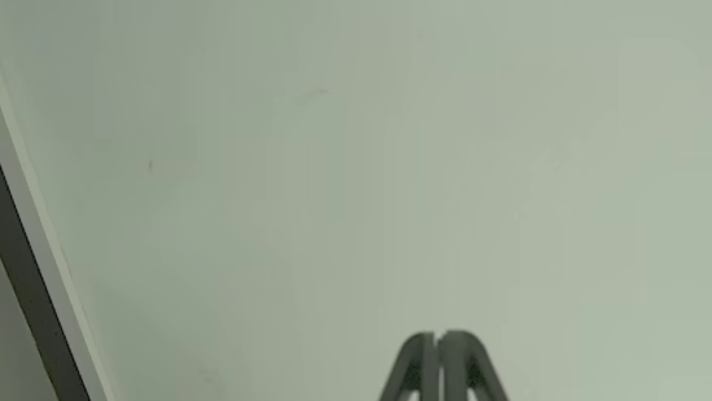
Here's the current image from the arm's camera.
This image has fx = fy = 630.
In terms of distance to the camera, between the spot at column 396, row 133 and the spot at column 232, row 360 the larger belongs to the spot at column 232, row 360.
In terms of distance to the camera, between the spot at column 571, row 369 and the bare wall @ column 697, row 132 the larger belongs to the spot at column 571, row 369.
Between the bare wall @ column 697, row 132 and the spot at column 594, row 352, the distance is 11 in.
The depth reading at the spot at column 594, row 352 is 28 in.
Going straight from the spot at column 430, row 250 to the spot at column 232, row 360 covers 11 in.
